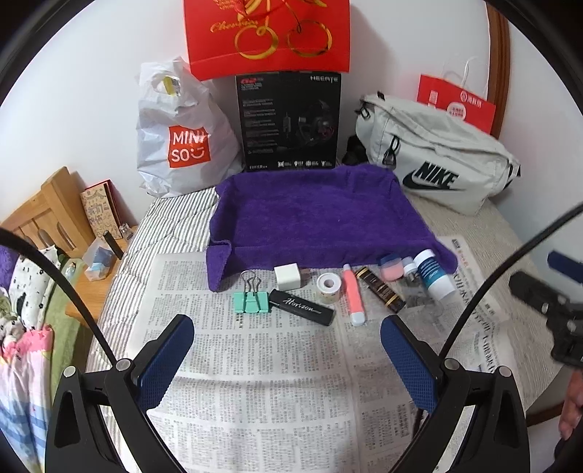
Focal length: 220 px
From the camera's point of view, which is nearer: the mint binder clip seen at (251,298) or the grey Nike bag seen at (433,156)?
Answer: the mint binder clip
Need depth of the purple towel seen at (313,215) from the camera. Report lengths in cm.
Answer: around 37.8cm
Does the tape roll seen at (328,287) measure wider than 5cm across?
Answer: nope
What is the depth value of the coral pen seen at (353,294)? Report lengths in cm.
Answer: around 26.5cm
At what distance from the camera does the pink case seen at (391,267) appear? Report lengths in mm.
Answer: around 277mm
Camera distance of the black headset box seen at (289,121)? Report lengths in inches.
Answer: around 16.1in
